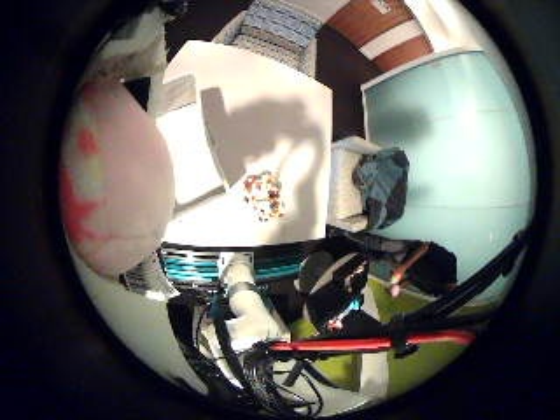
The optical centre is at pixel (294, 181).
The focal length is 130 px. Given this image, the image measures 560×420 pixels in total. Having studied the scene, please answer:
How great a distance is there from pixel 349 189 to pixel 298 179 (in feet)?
2.564

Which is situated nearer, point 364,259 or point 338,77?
point 364,259

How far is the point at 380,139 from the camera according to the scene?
6.551 ft

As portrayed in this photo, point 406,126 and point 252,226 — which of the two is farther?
point 406,126

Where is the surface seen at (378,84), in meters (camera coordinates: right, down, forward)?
(1.618, -1.816, 1.932)

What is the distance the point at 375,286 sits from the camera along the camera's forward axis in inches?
52.97

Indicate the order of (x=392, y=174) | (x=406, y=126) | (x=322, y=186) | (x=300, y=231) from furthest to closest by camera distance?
(x=406, y=126)
(x=392, y=174)
(x=322, y=186)
(x=300, y=231)

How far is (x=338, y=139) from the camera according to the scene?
6.056 ft

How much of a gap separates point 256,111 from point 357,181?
102.2 cm

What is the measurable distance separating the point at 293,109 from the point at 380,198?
1.193m

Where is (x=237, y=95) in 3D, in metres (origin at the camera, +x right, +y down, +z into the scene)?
(-0.222, -0.306, 0.410)

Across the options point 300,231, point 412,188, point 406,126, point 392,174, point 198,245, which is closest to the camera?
point 198,245

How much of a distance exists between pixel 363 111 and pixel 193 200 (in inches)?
116.13

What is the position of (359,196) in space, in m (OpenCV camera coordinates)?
(0.629, 0.196, 1.215)

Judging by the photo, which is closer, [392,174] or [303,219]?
[303,219]

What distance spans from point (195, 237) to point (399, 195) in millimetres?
1573

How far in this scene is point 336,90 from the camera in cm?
195.3

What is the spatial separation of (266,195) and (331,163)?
3.053ft

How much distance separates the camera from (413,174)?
1406 mm

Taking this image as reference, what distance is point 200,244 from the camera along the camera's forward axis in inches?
12.93

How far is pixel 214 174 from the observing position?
0.363 metres

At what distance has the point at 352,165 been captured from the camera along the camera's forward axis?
1.181 meters

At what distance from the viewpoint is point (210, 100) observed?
1.186 ft
